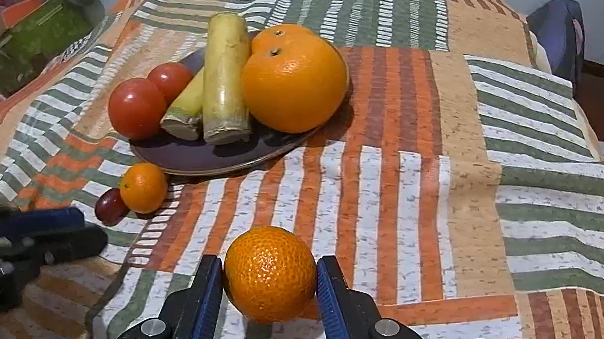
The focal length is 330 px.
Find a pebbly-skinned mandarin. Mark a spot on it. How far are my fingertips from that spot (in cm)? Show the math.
Where the fingertips would meet: at (268, 277), depth ≈ 12.9 cm
Pebbly-skinned mandarin: at (271, 273), depth ≈ 10.4 cm
Ahead = object depth − fingertip depth = 10.4 − 12.9 = -2.5 cm
Right of the fingertips ≈ 0.0 cm
Down from the fingertips ≈ -0.8 cm
Total distance = √(ahead² + right² + down²) = √((-2.5)² + 0.0² + (-0.8)²) = 2.6 cm
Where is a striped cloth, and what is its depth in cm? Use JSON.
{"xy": [409, 205], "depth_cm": 17.6}
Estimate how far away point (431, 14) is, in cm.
32.0
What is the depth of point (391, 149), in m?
0.201
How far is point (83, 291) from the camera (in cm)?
17.1
